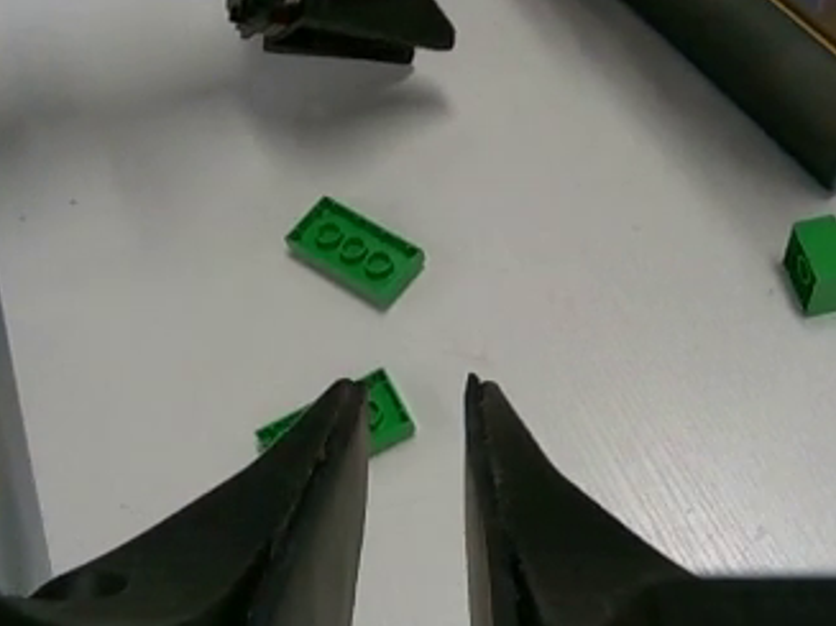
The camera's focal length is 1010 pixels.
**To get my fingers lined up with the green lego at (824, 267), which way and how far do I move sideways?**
0.162 metres right.

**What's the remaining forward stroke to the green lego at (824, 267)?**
About 0.198 metres.

